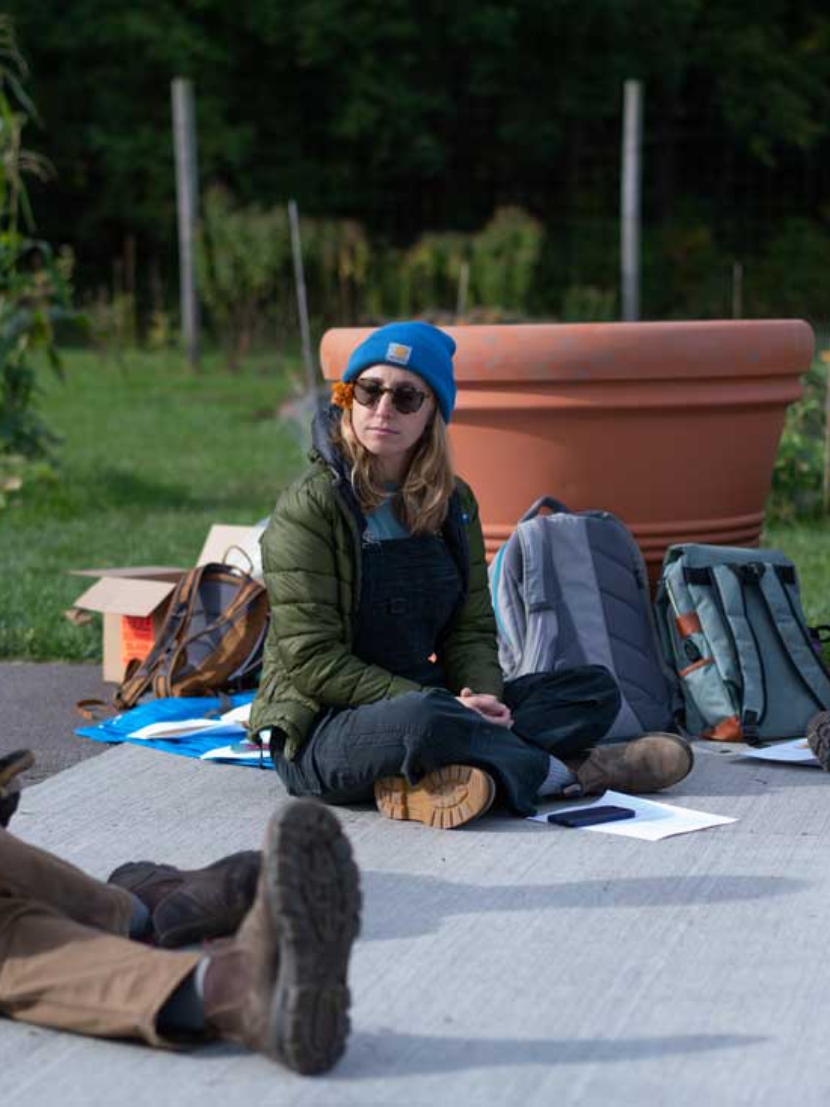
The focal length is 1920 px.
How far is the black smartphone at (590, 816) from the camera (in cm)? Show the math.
Edges: (548, 822), (633, 809)
Physical size across the view ≈ 19.2 cm
Size in the image = sqrt((633 - 548)^2 + (822 - 809)^2) = 86 px
Distance from the camera = focal length * physical size / size in the image = 1920 * 19.2 / 86 = 428.7 cm
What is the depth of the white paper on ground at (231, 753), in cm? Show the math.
Edges: (201, 754), (270, 761)
Physical size across the view ≈ 17.8 cm
Size in the image = sqrt((270 - 201)^2 + (761 - 754)^2) = 69 px
Distance from the camera = focal length * physical size / size in the image = 1920 * 17.8 / 69 = 495.3 cm
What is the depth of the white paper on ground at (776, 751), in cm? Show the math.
Edges: (742, 754), (817, 760)
Physical size across the view ≈ 19.2 cm
Size in the image = sqrt((817 - 742)^2 + (760 - 754)^2) = 75 px
Distance from the camera = focal length * physical size / size in the image = 1920 * 19.2 / 75 = 491.5 cm
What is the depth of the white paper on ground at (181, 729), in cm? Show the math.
Edges: (130, 735), (244, 727)
Physical size across the view ≈ 31.1 cm
Size in the image = sqrt((244 - 130)^2 + (735 - 727)^2) = 114 px
Distance from the camera = focal length * physical size / size in the image = 1920 * 31.1 / 114 = 523.8 cm
